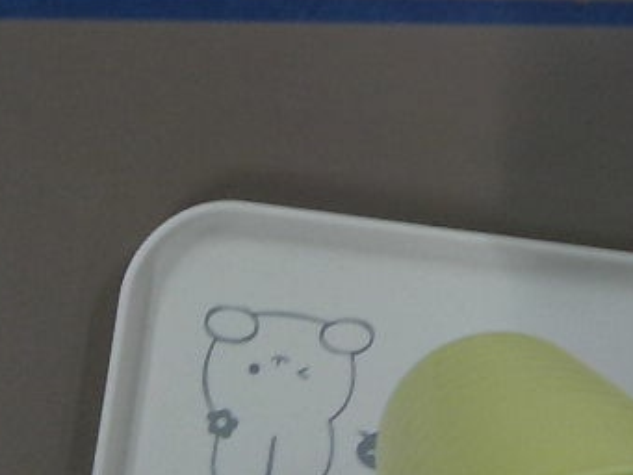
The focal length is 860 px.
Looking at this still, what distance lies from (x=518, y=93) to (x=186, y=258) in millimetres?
142

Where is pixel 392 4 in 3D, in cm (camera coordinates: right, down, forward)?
(2.9, -8.9, 32.2)

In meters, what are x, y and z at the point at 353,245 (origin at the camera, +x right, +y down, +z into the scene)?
(0.014, 0.003, 0.319)

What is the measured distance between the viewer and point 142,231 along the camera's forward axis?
0.312 m

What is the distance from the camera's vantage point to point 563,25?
0.331m

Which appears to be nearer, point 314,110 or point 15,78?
point 15,78

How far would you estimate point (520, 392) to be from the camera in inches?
7.12

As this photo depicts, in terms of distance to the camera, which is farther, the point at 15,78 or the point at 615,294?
the point at 615,294

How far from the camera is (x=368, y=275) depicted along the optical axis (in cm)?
32.2

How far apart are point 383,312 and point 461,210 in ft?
0.165

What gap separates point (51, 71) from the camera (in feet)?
0.991

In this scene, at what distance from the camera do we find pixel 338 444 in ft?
1.076

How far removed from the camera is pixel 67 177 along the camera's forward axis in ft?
1.003

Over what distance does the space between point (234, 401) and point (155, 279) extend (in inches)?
2.08

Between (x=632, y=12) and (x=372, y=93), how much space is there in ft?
0.362

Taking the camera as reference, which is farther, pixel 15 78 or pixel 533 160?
pixel 533 160

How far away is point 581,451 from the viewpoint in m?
0.154

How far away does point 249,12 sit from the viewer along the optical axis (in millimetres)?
311

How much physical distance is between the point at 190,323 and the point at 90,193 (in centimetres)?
5.8

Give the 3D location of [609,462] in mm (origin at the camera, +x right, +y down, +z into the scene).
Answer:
(51, 39, 153)

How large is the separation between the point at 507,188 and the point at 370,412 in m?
0.100
